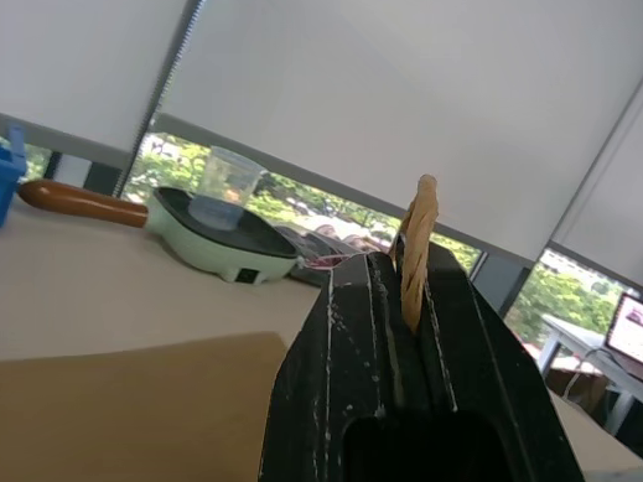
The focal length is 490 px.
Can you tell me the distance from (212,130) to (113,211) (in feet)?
1.134

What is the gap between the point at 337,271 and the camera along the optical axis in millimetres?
76

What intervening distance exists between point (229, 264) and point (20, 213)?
21.7 centimetres

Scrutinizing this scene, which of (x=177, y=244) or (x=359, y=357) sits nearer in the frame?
(x=359, y=357)

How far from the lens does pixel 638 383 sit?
1.304 m

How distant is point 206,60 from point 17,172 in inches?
18.45

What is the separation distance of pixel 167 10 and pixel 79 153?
24.3cm

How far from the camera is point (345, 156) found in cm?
103.8

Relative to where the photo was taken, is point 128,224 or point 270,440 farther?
point 128,224

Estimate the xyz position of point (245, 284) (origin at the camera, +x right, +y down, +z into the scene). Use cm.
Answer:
(-8.9, 5.2, 59.9)

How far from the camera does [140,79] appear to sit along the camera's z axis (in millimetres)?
740

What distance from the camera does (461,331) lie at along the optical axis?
0.209 feet

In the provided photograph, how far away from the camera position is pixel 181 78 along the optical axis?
80.1 centimetres

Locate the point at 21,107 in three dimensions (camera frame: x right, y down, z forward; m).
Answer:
(-0.396, -0.178, 0.665)

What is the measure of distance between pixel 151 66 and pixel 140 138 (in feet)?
0.366

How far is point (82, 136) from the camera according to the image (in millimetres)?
725

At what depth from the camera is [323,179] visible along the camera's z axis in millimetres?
1034

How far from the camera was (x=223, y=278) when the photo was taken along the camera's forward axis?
0.584 m

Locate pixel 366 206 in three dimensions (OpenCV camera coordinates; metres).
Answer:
(0.105, -0.081, 1.135)
